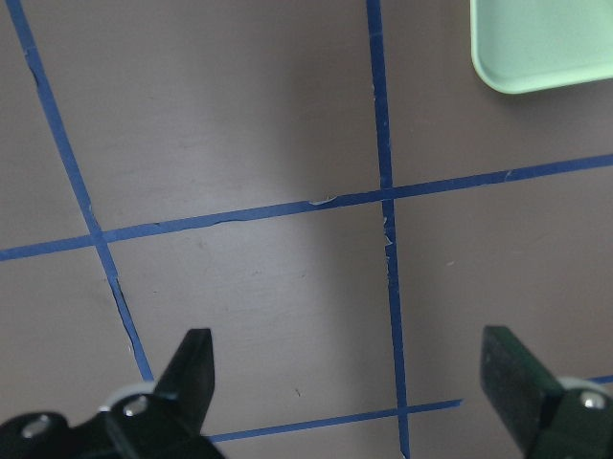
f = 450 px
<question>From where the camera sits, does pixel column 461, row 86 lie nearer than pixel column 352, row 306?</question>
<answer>Yes</answer>
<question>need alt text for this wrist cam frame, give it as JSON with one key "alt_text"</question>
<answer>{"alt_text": "Wrist camera view of a brownish-grey surface marked with a grid of blue lines, with part of a pale green tray at the top right and black gripper fingers at the bottom corners."}</answer>
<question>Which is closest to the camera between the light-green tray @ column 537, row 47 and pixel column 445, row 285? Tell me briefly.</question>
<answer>Looks like the light-green tray @ column 537, row 47.</answer>
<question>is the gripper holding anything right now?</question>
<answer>No, there's nothing between the gripper fingers.</answer>
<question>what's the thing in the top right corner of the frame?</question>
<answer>It's a pale green tray or shallow dish with a rounded corner, partly cut off by the frame.</answer>
